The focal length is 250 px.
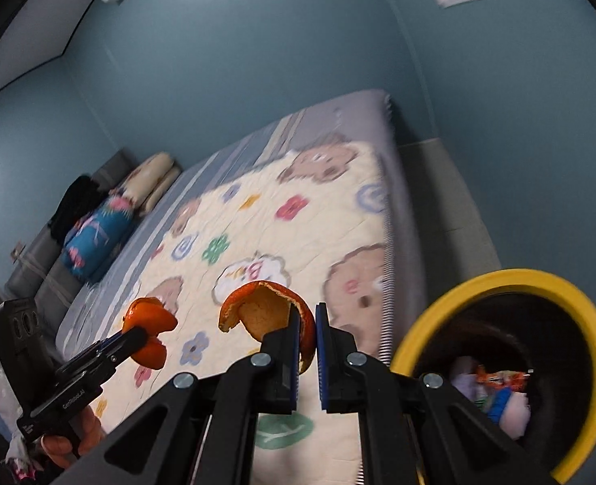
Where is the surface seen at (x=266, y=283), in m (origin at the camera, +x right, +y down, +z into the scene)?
(-0.016, 0.020, 0.124)

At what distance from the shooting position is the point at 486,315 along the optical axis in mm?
225

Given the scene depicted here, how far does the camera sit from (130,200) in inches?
59.72

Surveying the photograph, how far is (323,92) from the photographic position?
4.610 ft

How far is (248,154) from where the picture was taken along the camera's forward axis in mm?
1296

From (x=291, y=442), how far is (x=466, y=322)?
0.805 feet

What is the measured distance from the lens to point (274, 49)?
48.34 inches

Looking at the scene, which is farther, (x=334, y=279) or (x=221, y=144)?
(x=221, y=144)

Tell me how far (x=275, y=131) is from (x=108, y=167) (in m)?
1.805

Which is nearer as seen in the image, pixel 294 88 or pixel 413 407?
pixel 413 407

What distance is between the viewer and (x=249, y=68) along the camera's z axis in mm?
1351

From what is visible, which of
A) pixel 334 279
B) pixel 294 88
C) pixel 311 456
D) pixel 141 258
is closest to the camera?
pixel 311 456

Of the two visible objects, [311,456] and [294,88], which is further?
[294,88]

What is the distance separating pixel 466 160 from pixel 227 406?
3.933 ft

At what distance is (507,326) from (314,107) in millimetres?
1527

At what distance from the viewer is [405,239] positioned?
440mm

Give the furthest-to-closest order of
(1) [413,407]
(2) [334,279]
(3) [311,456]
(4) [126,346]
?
(2) [334,279] > (3) [311,456] > (4) [126,346] > (1) [413,407]

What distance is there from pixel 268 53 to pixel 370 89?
692mm

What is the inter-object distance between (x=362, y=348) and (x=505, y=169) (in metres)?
0.641

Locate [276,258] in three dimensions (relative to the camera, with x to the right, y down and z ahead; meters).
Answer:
(-0.040, 0.030, 0.469)

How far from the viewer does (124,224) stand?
144.5cm

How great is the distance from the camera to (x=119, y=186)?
5.677ft

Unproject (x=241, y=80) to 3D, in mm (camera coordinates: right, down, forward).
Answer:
(-401, -1116, 1428)
